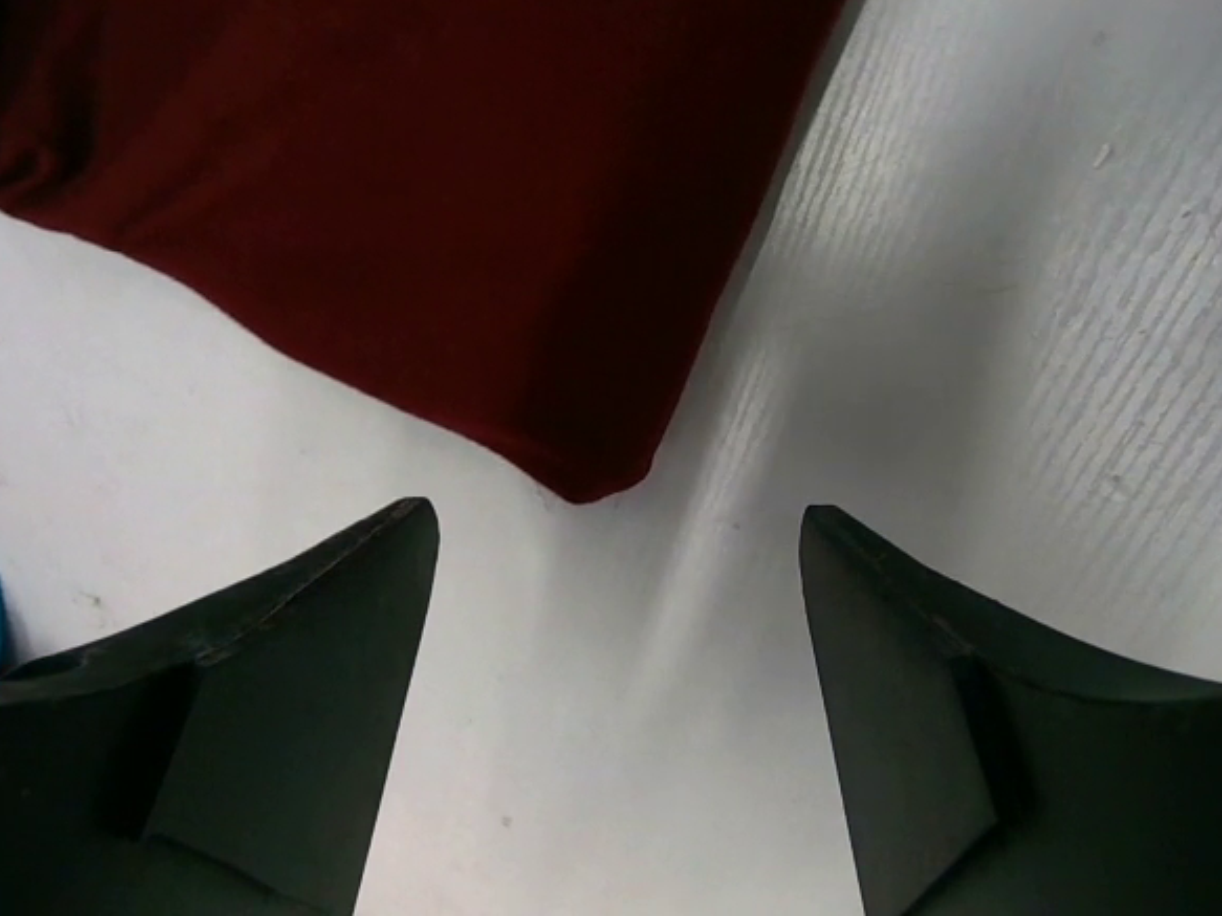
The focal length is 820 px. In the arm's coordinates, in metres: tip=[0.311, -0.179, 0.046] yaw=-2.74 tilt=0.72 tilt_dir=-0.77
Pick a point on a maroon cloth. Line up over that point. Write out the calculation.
Maroon cloth: at (457, 149)
Going straight down, the gripper lands at: (663, 477)
Error right in the image ≈ -0.042 m
Error up in the image ≈ 0.067 m
Image right, in the arm's axes = (cos(yaw), sin(yaw)) = (cos(-2.74), sin(-2.74)) = (-0.920, -0.391)
Image up, in the arm's axes = (-sin(yaw), cos(yaw)) = (0.391, -0.920)
Move = error right * image right + error up * image up = -0.042 * (-0.920, -0.391) + 0.067 * (0.391, -0.920) = (0.065, -0.045) m
Target = tip + move = (0.311, -0.179) + (0.065, -0.045) = (0.376, -0.224) m
Distance to move = sqrt(0.065^2 + (-0.045)^2) = 0.079 m
Lined up before the move (within 0.02 m)? 0.079 >= 0.02, so no
